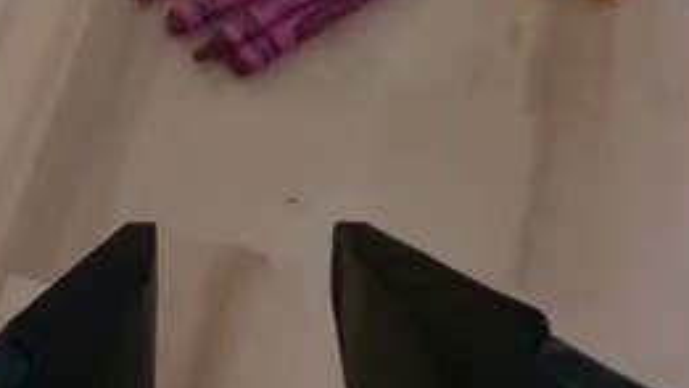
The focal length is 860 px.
I'd like the distance from the camera to the spot at pixel [14, 3]. [centimetres] Digits only.

24.6

Camera distance of the spot at pixel [130, 130], in centimetres? Digits only.

24.3

Now find how far the spot at pixel [141, 378] is from the spot at pixel [421, 267]. [centimetres] Digits only.

3.2

Distance, the spot at pixel [14, 3] to the spot at pixel [360, 43], in centimetres? Digits only.

10.7

What's the range from the camera to the spot at pixel [502, 141], in centimetres? Digits only.

26.8

Is it the case that the spot at pixel [141, 378] is closer to the camera than the spot at pixel [341, 56]?

yes

the depth at the spot at pixel [360, 43], in centimetres? Digits only.

26.7

